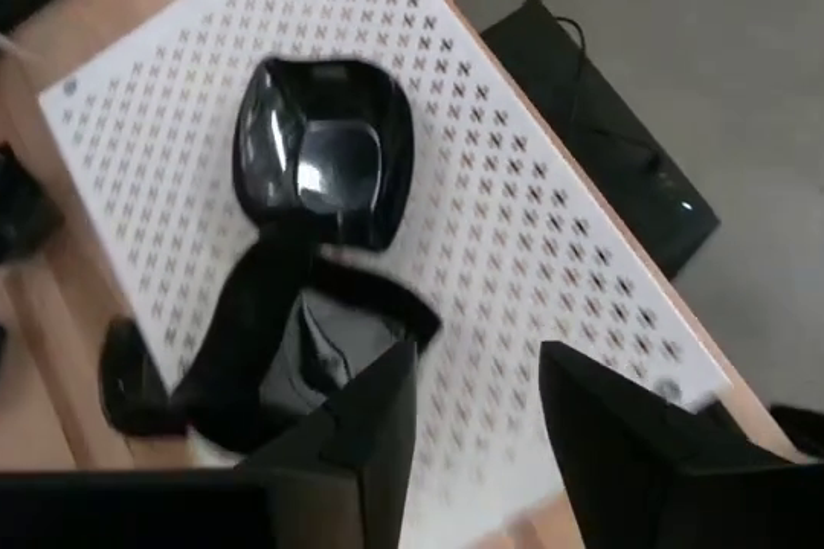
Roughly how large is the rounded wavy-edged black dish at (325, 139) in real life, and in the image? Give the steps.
Real span ≈ 8.4 cm
Edges: (311, 242), (336, 60)
Span in the image = √((336 − 311)² + (242 − 60)²) = 184 px
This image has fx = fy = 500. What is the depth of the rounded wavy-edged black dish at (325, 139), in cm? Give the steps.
Depth = focal length × real span ÷ span in the image = 500 × 8.4 ÷ 184 = 22.8 cm
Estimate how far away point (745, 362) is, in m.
1.085
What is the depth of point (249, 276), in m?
0.203
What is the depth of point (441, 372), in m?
0.217
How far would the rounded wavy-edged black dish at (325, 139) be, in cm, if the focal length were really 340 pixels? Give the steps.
Depth = focal length × real span ÷ span in the image = 340 × 8.4 ÷ 184 = 15.5 cm
